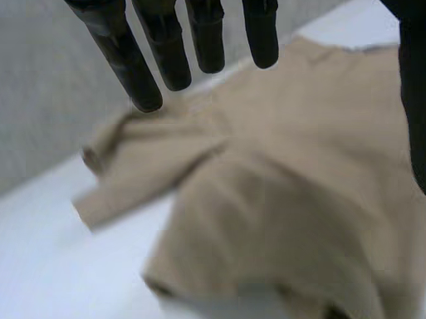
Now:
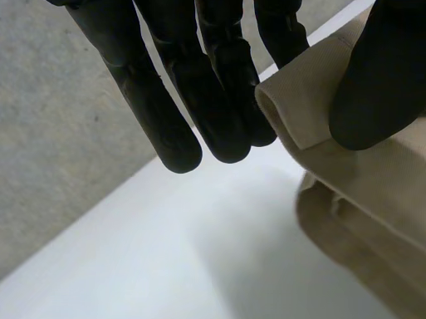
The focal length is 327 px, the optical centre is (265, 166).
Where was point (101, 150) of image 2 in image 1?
[50, 146]
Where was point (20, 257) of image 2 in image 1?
out of view
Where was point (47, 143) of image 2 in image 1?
[7, 136]
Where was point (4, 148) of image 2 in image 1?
out of view
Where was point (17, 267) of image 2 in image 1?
out of view
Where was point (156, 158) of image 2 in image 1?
hidden
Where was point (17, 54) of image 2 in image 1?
out of view
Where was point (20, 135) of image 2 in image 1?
out of view
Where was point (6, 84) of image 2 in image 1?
out of view
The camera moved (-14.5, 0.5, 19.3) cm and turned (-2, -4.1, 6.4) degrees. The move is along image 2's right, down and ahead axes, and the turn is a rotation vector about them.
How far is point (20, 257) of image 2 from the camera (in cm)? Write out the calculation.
In image 1: out of view, so can't triangulate
Depth by eye ≈ 47.5 cm
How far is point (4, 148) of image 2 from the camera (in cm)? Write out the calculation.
In image 1: out of view, so can't triangulate
Depth by eye ≈ 43.7 cm
